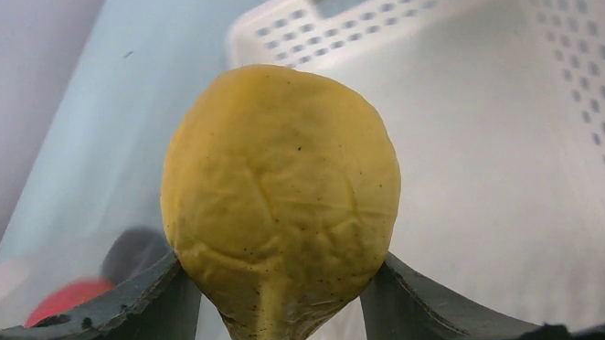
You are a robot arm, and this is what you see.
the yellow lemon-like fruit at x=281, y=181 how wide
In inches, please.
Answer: 2.6 inches
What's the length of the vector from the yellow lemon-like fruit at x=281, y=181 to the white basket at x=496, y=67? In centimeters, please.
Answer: 26.0 centimeters
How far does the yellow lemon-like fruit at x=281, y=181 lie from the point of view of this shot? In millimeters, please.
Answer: 92 millimeters
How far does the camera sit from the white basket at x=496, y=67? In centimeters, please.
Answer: 28.0 centimeters
